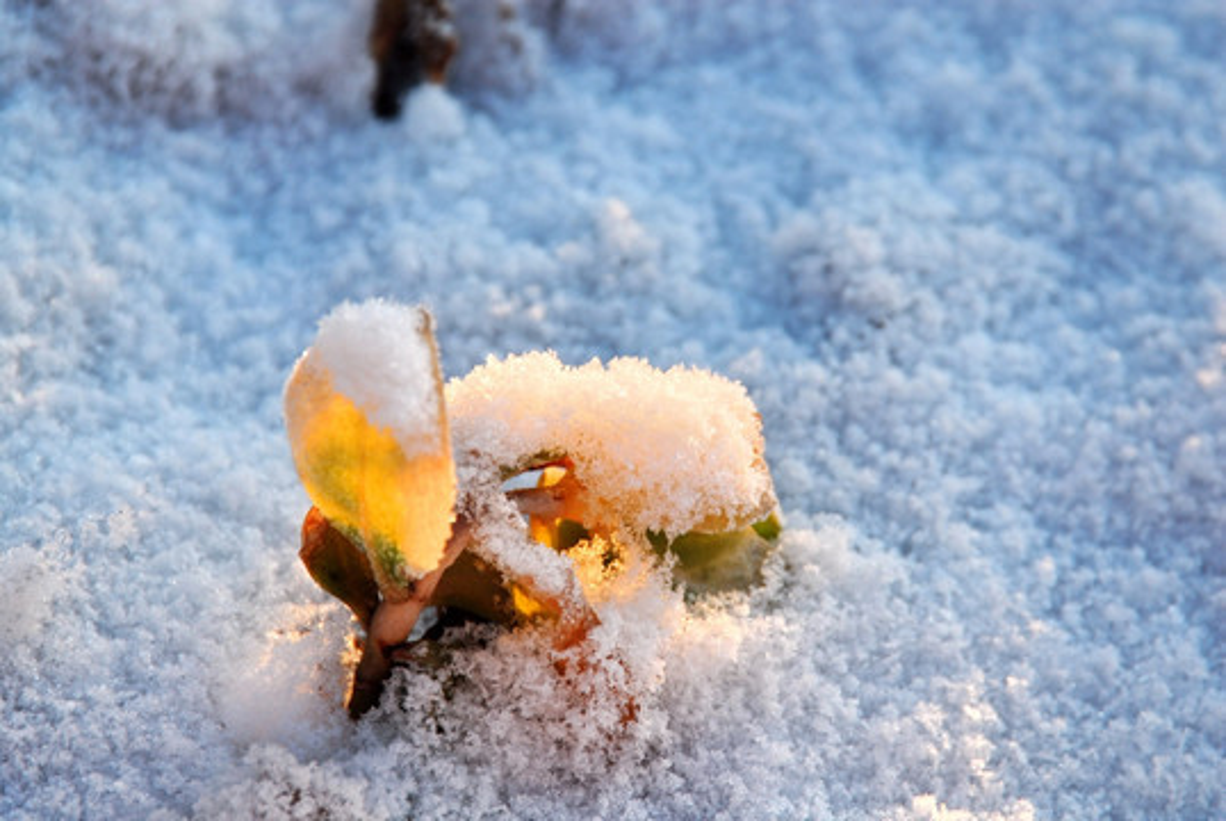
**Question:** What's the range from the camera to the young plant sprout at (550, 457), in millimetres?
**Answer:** about 220 mm

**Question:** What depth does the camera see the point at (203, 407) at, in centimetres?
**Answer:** about 26.6 cm

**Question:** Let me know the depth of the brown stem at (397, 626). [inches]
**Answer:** about 8.5 in

